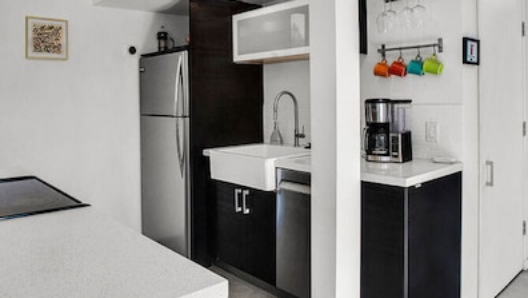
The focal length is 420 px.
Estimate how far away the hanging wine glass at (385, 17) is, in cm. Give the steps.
Edges: (389, 3), (382, 34)
Actual size ≈ 19.8 cm
Apparent size = √((389 − 382)² + (34 − 3)²) = 32 px
Depth = focal length × actual size / apparent size = 420 × 19.8 / 32 = 259.9 cm
